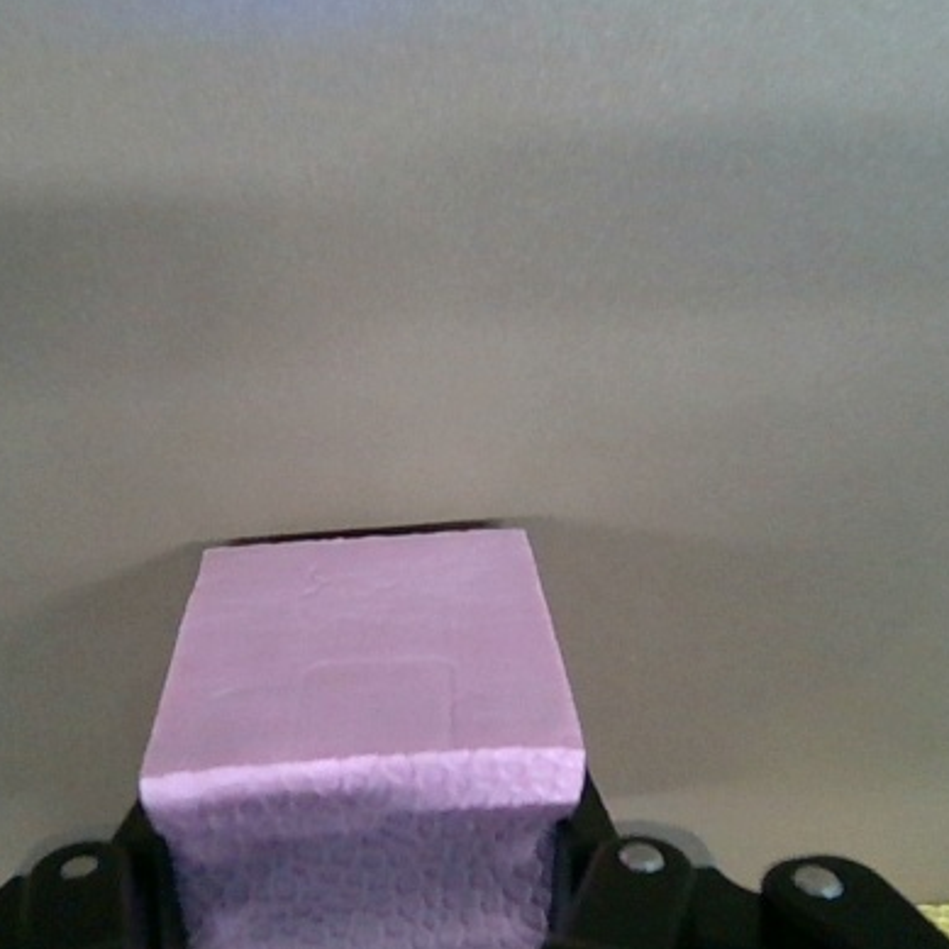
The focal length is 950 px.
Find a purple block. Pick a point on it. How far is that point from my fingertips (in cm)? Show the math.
Where the fingertips would meet: at (377, 767), depth: about 16.4 cm
Purple block: at (367, 762), depth: about 11.8 cm
Forward = object depth - fingertip depth = 11.8 - 16.4 = -4.6 cm
Right of the fingertips: about 0.2 cm
Down from the fingertips: about -1.7 cm
Total distance = sqrt(forward^2 + right^2 + down^2) = sqrt((-4.6)^2 + 0.2^2 + (-1.7)^2) = 4.9 cm
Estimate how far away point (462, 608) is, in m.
0.149
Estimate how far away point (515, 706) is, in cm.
12.6
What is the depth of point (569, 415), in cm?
18.0
